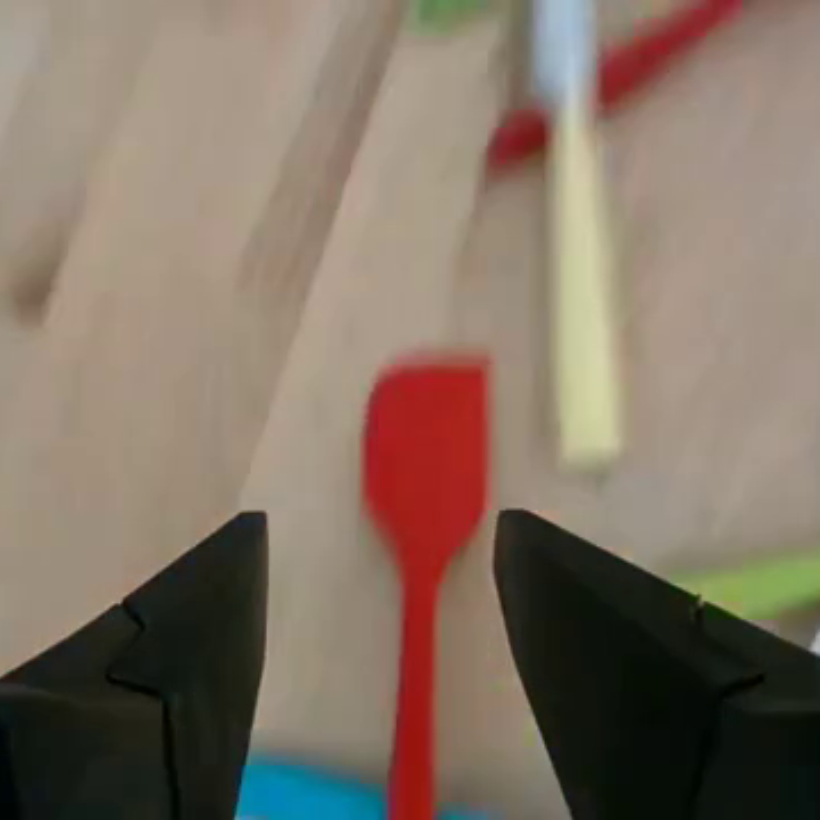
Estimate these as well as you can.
Input: In an image editor, if I drag the red utensil near column 641, row 58 horizontally until it overlaps the gripper, which direction, right or left, do I drag?
Output: left
Input: To put the red spoon near column 429, row 397 on the opposite side of the red utensil near column 641, row 58 in the camera's view, should it be moved left or right?
Output: right
Input: Turn the image a quarter turn anticlockwise: which of the red spoon near column 429, row 397 or the red utensil near column 641, row 58 is then nearer the left-hand edge?
Output: the red utensil
